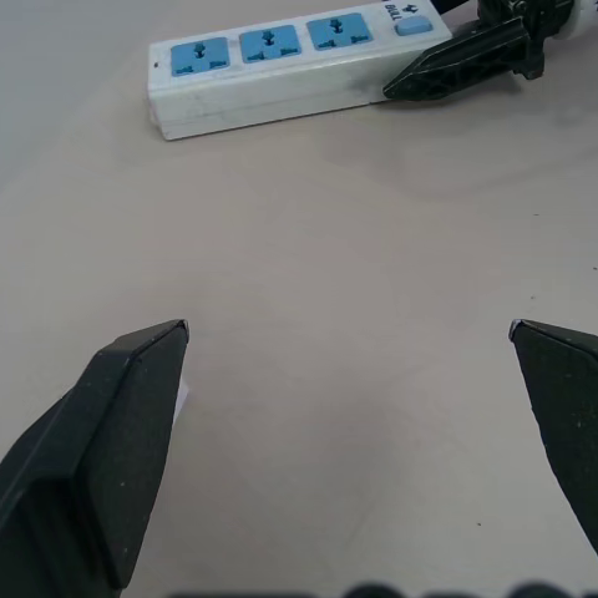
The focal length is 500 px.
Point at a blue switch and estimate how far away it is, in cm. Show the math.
Pixel: (410, 25)
Opposite edges: (397, 29), (429, 21)
Size in the image = sqrt((429 - 397)^2 + (29 - 21)^2) = 33 px
Physical size ≈ 1.9 cm
Depth = focal length * physical size / size in the image = 500 * 1.9 / 33 = 28.8 cm
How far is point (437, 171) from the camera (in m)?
0.264
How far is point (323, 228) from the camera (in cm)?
25.0
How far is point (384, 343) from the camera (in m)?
0.210
